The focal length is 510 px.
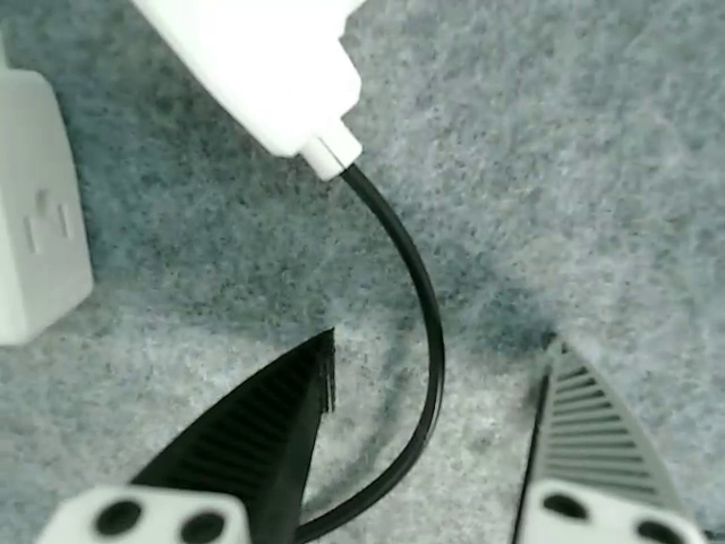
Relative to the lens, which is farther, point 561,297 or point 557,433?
point 561,297

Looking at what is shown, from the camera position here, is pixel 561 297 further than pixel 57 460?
No

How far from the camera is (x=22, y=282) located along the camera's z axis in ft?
0.299

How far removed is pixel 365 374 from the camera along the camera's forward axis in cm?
12.2

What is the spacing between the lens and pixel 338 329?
4.67 inches

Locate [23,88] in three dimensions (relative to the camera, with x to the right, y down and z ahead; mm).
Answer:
(-61, -33, 92)

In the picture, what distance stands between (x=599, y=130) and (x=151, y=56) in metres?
0.089

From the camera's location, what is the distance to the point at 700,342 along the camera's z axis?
11.6 cm

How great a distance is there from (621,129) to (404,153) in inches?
1.67

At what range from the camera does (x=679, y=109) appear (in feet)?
0.325

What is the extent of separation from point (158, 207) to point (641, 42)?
0.333 feet

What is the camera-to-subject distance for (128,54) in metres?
0.100

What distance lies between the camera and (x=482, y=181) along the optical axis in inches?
4.15

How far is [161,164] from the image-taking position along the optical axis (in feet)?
0.353

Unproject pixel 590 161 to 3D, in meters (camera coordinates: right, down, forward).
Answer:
(0.046, -0.022, 0.103)

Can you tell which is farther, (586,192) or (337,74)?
(586,192)

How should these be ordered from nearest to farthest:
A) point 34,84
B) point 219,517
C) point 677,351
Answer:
point 219,517
point 34,84
point 677,351

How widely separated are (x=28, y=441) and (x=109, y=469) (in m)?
0.022

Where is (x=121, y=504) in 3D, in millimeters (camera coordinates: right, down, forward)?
(-34, 33, 73)

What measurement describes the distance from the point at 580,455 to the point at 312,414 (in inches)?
2.09

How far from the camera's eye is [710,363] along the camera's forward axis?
0.117 meters

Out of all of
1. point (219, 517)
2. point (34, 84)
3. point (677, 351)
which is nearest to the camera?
point (219, 517)

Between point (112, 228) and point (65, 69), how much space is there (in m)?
0.033
